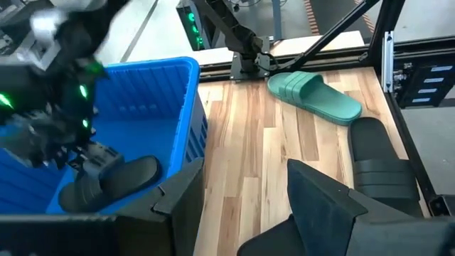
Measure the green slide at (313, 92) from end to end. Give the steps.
True span ≈ 26.2 cm
Endpoints: (274, 76), (360, 113)
Span in the image = sqrt((360 - 274)^2 + (113 - 76)^2) = 94 px
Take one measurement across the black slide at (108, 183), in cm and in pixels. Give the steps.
True span ≈ 24.7 cm
Endpoints: (61, 207), (157, 160)
Span in the image = sqrt((157 - 61)^2 + (207 - 160)^2) = 107 px
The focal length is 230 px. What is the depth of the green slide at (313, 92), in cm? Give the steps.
Depth = focal length * true span / span in the image = 230 * 26.2 / 94 = 64.1 cm
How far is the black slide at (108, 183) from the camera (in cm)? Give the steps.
Depth = focal length * true span / span in the image = 230 * 24.7 / 107 = 53.1 cm
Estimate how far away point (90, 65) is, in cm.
29.3
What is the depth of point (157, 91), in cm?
62.5
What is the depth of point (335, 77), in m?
0.68
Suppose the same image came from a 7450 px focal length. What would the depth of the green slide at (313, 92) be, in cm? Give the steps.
Depth = focal length * true span / span in the image = 7450 * 26.2 / 94 = 2076.5 cm
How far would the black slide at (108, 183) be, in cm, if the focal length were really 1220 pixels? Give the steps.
Depth = focal length * true span / span in the image = 1220 * 24.7 / 107 = 281.6 cm
